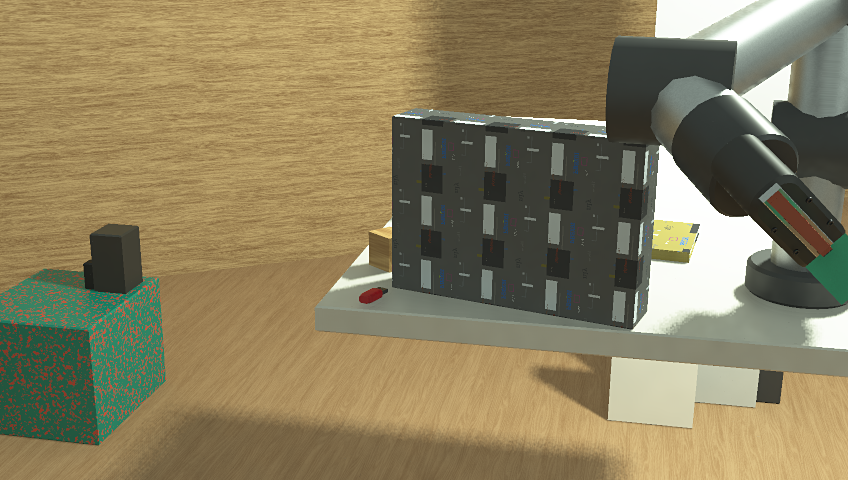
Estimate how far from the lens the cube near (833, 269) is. 69.9 centimetres
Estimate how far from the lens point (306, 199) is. 399.2 centimetres
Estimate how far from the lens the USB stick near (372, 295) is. 115.5 centimetres
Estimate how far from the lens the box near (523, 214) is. 111.0 centimetres
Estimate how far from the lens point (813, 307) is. 114.8 centimetres
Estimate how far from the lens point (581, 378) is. 304.4 centimetres
